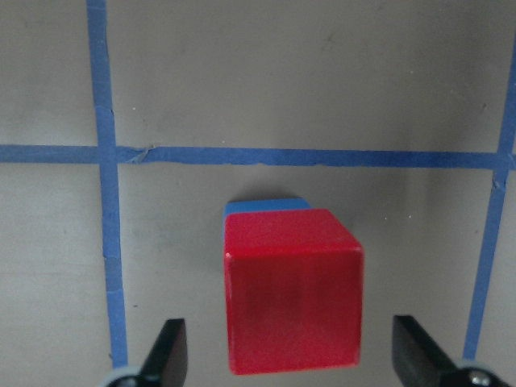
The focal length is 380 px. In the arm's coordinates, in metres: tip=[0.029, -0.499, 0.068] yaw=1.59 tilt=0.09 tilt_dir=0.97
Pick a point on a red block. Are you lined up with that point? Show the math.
Red block: pixel (291, 290)
Going straight down, the gripper lands at: (287, 328)
Error right in the picture ≈ -0.002 m
Error up in the picture ≈ 0.026 m
Picture right, in the arm's axes = (cos(yaw), sin(yaw)) = (cos(1.59), sin(1.59)) = (-0.019, 1.000)
Picture up, in the arm's axes = (-sin(yaw), cos(yaw)) = (-1.000, -0.019)
Move = error right * picture right + error up * picture up = -0.002 * (-0.019, 1.000) + 0.026 * (-1.000, -0.019) = (-0.026, -0.002) m
Goal = tip + move = (0.029, -0.499) + (-0.026, -0.002) = (0.003, -0.501) m
Length of the move = sqrt((-0.026)^2 + (-0.002)^2) = 0.026 m
Lined up (within 0.02 m)? 0.026 >= 0.02, so no
